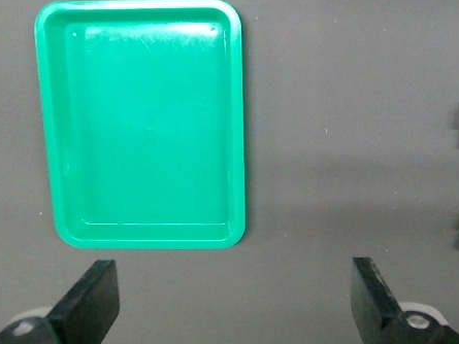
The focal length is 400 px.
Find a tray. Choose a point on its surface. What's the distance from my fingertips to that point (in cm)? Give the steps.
Where the fingertips would meet: at (235, 285), depth ≈ 16.4 cm
Tray: at (139, 125), depth ≈ 55.0 cm
Forward = object depth - fingertip depth = 55.0 - 16.4 = 38.6 cm
Right of the fingertips ≈ -15.6 cm
Down from the fingertips ≈ -7.5 cm
Total distance = √(forward² + right² + down²) = √(38.6² + (-15.6)² + (-7.5)²) = 42.3 cm
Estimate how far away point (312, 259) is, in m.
0.58
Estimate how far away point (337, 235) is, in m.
0.57
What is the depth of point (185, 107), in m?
0.54
